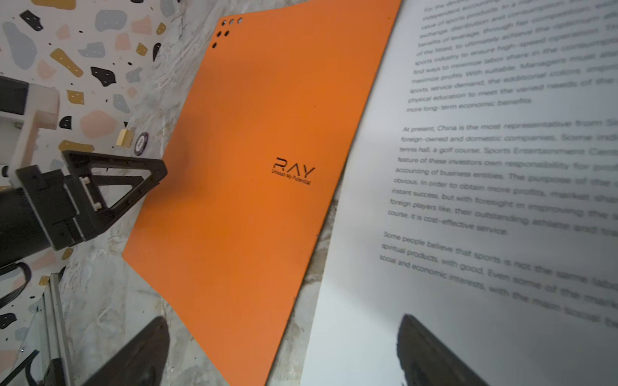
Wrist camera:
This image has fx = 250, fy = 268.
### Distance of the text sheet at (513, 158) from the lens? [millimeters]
132 mm

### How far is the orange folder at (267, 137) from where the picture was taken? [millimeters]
224 mm

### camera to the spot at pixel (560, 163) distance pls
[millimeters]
122 mm

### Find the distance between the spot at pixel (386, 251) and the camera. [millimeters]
151 mm

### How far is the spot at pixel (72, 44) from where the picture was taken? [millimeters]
418 mm

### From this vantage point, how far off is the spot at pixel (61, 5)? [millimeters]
394 mm

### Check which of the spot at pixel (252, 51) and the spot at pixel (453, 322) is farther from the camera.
the spot at pixel (252, 51)

